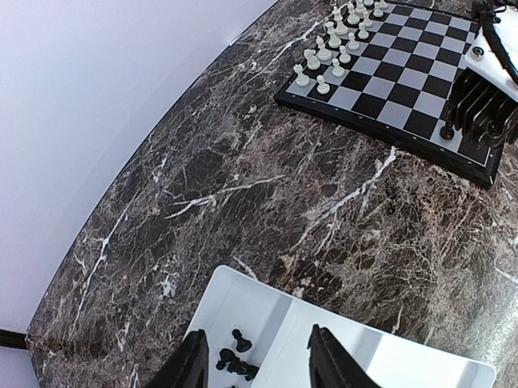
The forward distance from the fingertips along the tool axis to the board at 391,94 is 0.239 meters.
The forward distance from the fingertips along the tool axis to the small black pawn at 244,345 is 0.097 meters.
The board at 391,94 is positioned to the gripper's right.
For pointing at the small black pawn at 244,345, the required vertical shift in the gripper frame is down.
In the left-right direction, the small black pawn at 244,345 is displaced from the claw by 0.011 meters left.
